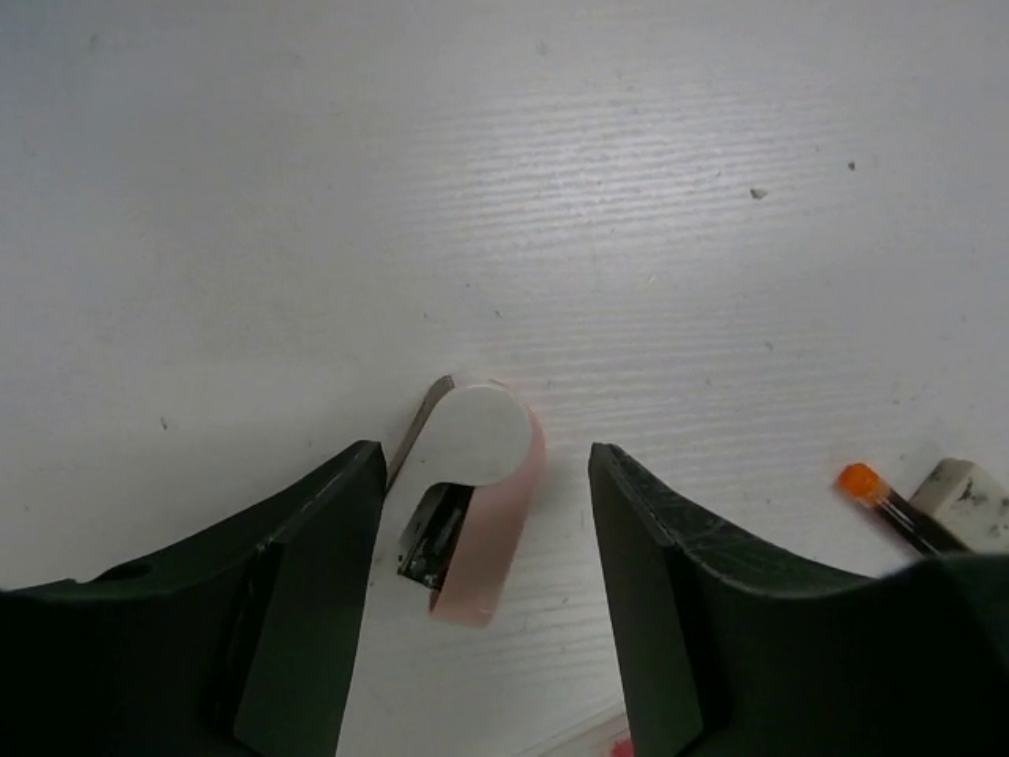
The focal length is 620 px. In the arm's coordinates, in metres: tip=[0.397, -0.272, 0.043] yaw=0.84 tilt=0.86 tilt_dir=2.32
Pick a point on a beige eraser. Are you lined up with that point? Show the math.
Beige eraser: at (965, 500)
Spot straight below the gripper: (480, 443)
Gap right in the picture ≈ 0.143 m
Gap up in the picture ≈ -0.020 m
Picture right, in the arm's axes = (cos(yaw), sin(yaw)) = (cos(0.84), sin(0.84)) = (0.667, 0.745)
Picture up, in the arm's axes = (-sin(yaw), cos(yaw)) = (-0.745, 0.667)
Move = gap right × picture right + gap up × picture up = 0.143 × (0.667, 0.745) + (-0.020) × (-0.745, 0.667) = (0.110, 0.093) m
Target = tip + move = (0.397, -0.272) + (0.110, 0.093) = (0.507, -0.179) m
Length of the move = √(0.110² + 0.093²) = 0.144 m
Lined up (within 0.02 m)? 0.144 ≥ 0.02, so no
